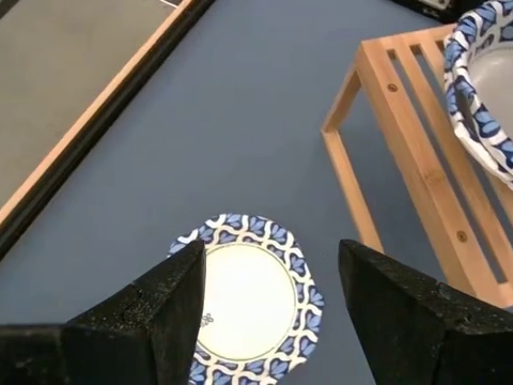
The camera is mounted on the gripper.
Lining the jaws up with the bowl located at (x=488, y=70) requires a translation of 19 cm right and 6 cm up.
